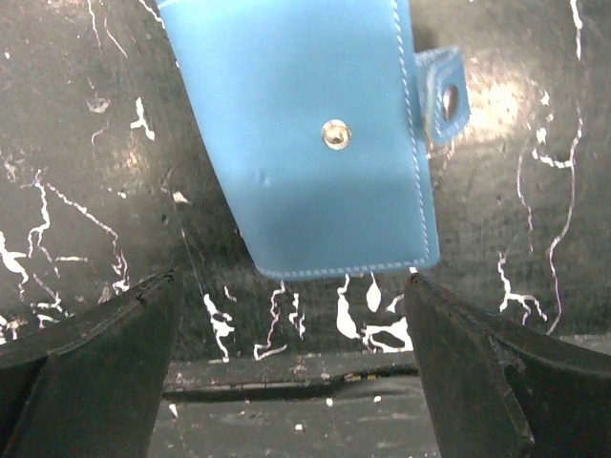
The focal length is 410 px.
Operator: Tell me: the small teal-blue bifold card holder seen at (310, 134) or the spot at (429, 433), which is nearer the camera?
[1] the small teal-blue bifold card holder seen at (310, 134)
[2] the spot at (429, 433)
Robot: 1
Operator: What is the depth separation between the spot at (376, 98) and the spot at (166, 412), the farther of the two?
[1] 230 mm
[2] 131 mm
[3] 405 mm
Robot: 2
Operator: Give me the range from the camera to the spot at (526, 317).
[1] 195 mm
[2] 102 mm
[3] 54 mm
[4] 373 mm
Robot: 1
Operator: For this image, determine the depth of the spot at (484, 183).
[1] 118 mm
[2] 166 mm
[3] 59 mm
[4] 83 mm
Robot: 2
